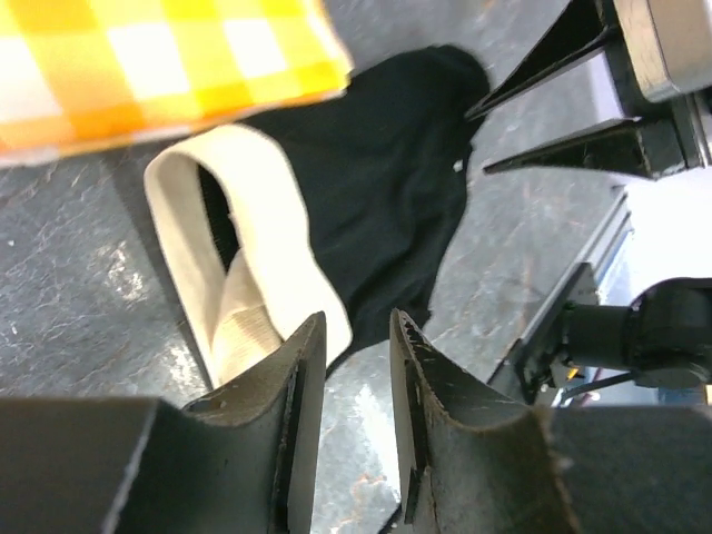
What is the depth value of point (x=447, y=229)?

29.9 centimetres

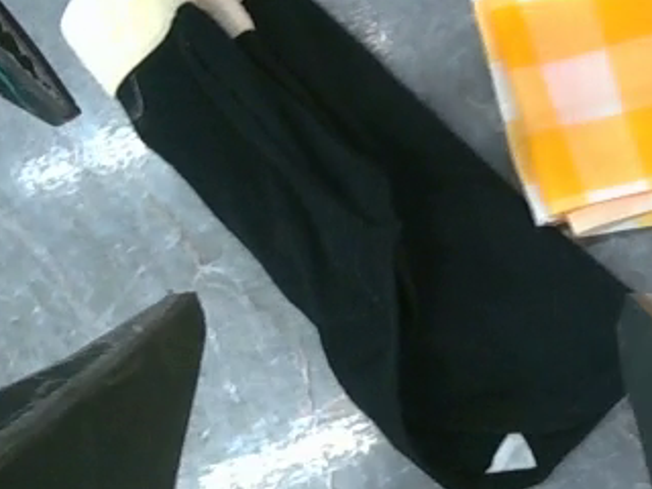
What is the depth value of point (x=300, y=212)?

29.0 centimetres

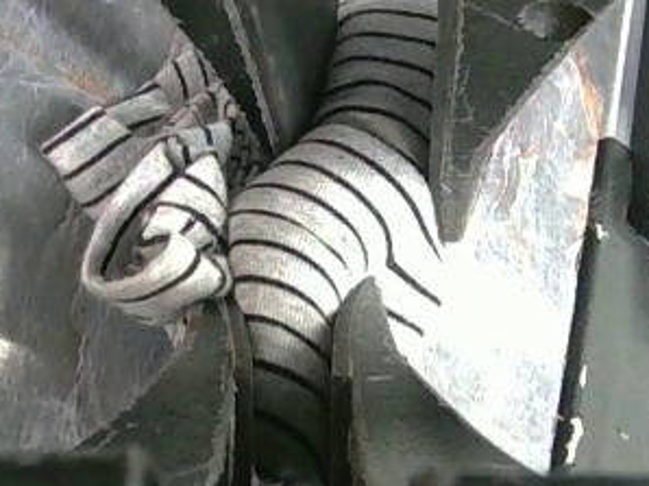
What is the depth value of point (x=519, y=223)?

23.8 centimetres

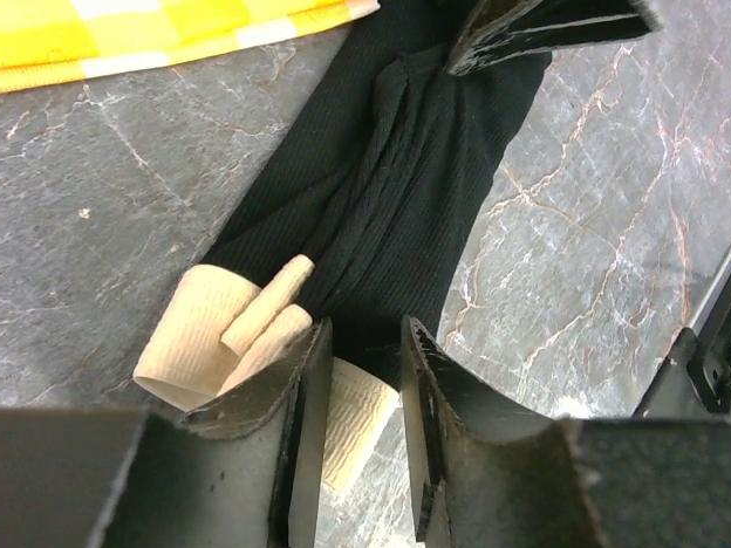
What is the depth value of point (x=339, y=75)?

17.7 centimetres

